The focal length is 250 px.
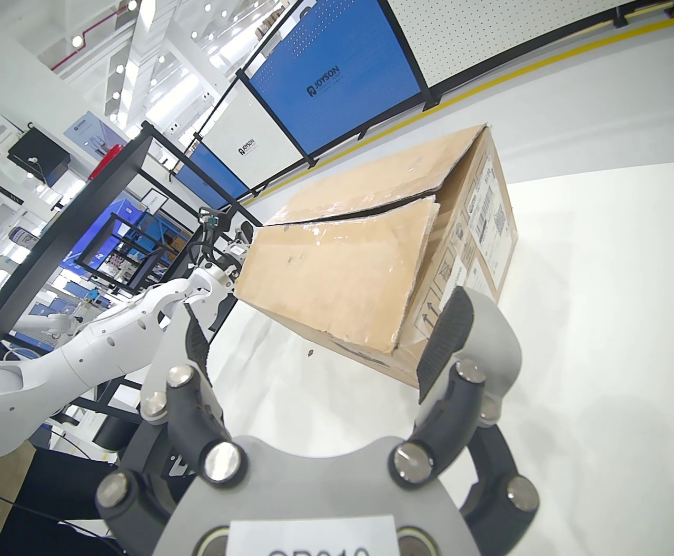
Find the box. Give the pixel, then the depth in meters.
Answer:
(380, 246), 0.213 meters

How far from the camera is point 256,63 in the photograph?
224.1 cm

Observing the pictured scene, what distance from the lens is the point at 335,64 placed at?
6.603ft

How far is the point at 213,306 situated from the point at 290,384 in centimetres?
20.8

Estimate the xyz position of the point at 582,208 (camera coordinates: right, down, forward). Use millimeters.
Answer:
(321, -95, 289)

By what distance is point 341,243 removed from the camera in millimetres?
253

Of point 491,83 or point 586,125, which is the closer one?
point 586,125

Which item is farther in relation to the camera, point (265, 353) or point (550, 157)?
point (550, 157)

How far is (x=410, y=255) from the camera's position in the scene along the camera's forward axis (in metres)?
0.186

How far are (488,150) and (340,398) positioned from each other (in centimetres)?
35.3

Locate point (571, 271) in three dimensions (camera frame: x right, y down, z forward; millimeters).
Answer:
(277, -16, 267)

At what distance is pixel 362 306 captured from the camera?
20.6cm

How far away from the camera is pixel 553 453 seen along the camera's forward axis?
0.207 metres

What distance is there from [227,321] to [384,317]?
0.652 m

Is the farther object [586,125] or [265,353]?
[586,125]

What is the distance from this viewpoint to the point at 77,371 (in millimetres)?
406

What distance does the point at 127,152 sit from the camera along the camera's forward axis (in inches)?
28.79

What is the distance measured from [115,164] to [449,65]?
222.6cm
